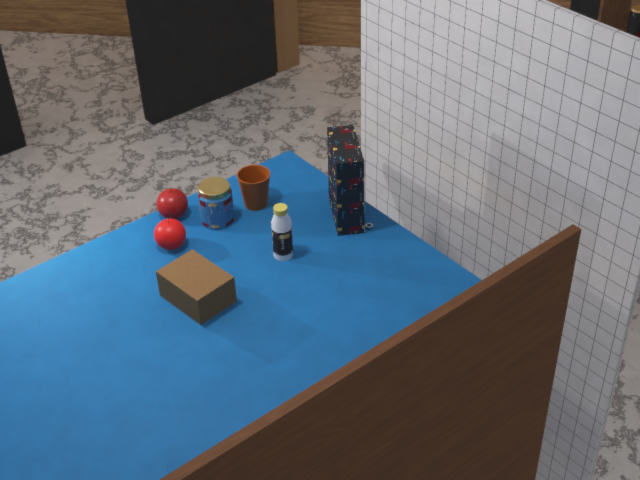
- 3D distance between the box at column 346, row 179 and the jar at column 215, row 203: 0.31 meters
- farther from camera (the spot at column 205, row 173 vs the jar at column 215, row 203): the spot at column 205, row 173
- measured depth of the cup at column 254, row 186: 2.19 meters
- point-to-point distance the bottle at column 282, row 233–the spot at column 121, row 315: 0.38 meters
- distance from the cup at column 254, row 186 to the spot at column 205, row 173: 1.87 meters
- dist the spot at column 179, row 216 to the spot at column 170, row 283: 0.30 meters
- camera-to-box at column 346, row 179 distance: 2.06 meters
